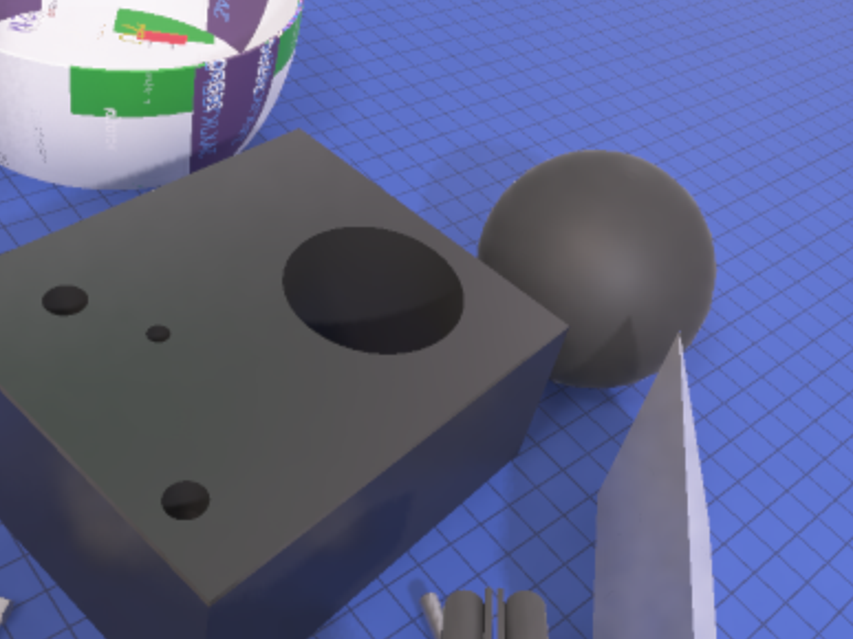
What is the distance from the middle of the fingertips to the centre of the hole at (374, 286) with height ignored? 88 mm
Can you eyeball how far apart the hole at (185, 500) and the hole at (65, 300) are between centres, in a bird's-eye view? 52 mm
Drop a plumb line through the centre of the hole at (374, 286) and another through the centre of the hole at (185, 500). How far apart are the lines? 66 mm
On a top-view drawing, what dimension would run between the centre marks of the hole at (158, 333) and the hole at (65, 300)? 19 mm
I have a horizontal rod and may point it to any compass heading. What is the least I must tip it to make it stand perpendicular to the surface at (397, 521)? 0°
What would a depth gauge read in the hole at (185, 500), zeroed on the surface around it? 8 mm
